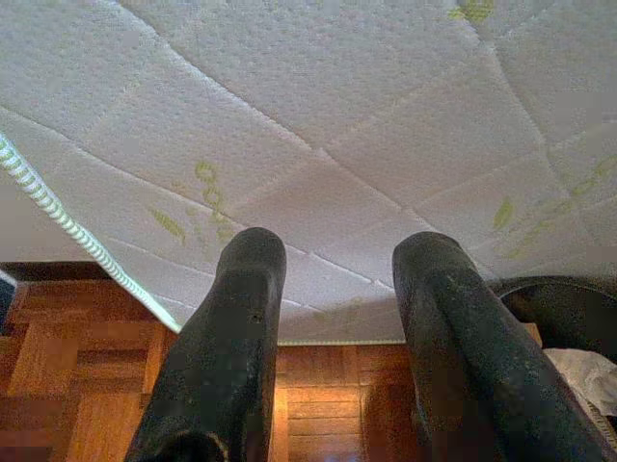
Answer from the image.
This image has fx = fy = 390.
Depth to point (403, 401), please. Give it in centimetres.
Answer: Close to 65.7 cm.
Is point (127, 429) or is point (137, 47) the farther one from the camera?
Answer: Point (127, 429), by depth.
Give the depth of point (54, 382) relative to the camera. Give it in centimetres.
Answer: Approximately 66.0 cm.
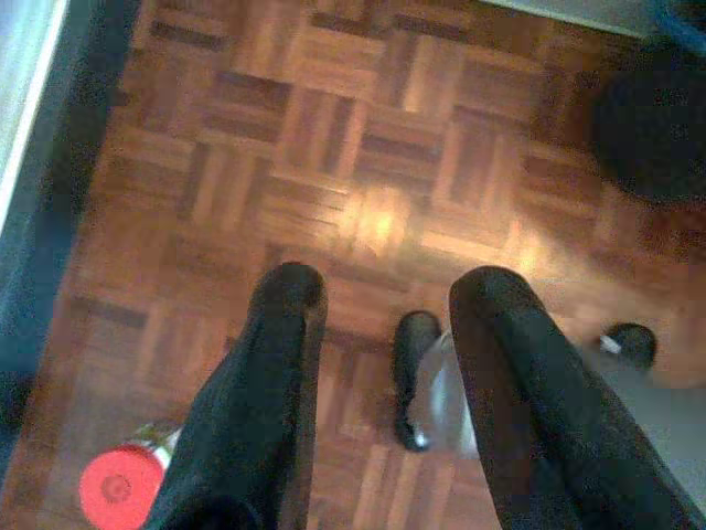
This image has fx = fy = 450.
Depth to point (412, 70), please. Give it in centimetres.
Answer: Close to 67.7 cm.
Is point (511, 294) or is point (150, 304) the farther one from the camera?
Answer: Point (150, 304), by depth.
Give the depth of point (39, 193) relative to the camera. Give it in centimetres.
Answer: Approximately 60.7 cm.
